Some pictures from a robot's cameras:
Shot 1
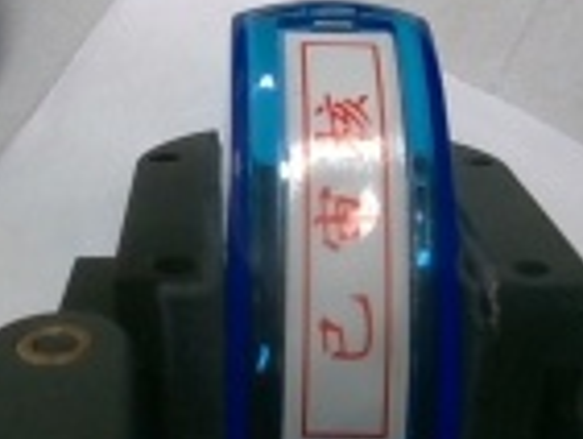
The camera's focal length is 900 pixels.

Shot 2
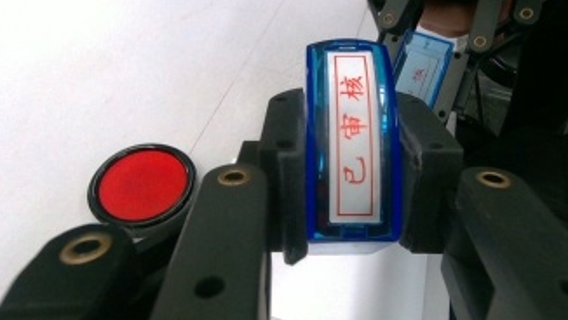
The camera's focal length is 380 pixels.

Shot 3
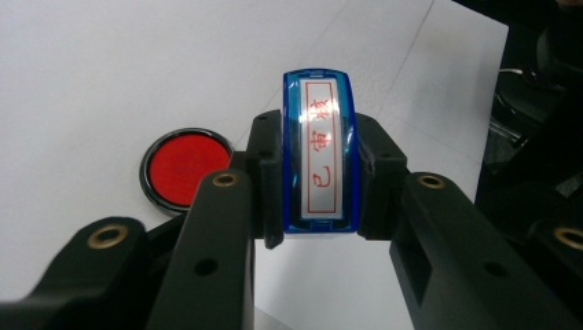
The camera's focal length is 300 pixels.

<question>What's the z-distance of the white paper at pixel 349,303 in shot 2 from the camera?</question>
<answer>The white paper at pixel 349,303 in shot 2 sits about 8.8 inches away.</answer>
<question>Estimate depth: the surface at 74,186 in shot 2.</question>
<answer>Depth: 10.7 inches.</answer>
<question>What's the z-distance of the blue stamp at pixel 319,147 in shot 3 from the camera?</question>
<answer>Roughly 3.5 inches.</answer>
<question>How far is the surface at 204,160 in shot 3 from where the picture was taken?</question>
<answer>About 8.4 inches.</answer>
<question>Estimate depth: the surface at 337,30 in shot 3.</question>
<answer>Around 13.0 inches.</answer>
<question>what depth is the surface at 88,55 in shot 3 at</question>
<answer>That's 10.0 inches.</answer>
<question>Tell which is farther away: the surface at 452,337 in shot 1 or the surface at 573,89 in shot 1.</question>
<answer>The more distant is the surface at 573,89 in shot 1.</answer>
